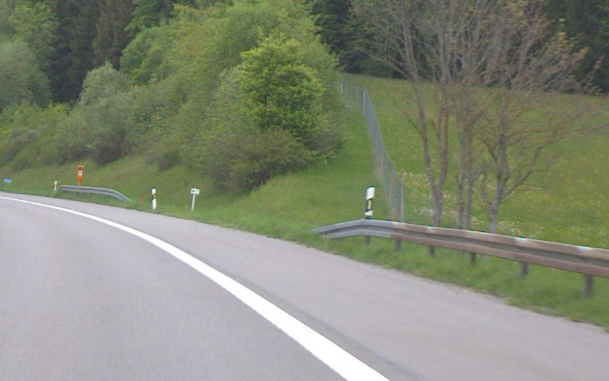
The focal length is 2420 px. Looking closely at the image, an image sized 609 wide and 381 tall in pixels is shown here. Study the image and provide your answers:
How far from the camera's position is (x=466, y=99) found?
206 feet

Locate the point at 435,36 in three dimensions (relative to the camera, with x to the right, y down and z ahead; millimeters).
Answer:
(3343, -3900, 62089)

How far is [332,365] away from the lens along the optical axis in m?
19.6

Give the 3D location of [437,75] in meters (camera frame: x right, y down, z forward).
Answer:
(3.46, -2.98, 63.23)

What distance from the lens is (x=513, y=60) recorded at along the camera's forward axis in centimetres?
6221

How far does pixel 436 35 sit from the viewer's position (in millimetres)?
62724

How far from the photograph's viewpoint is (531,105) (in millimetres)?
59877

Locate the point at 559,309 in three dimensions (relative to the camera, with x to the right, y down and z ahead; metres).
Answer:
(2.91, 1.35, 27.83)

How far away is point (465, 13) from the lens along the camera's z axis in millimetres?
62665

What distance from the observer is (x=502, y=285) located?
32805 millimetres

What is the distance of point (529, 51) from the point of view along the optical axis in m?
59.4

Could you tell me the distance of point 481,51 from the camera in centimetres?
6195
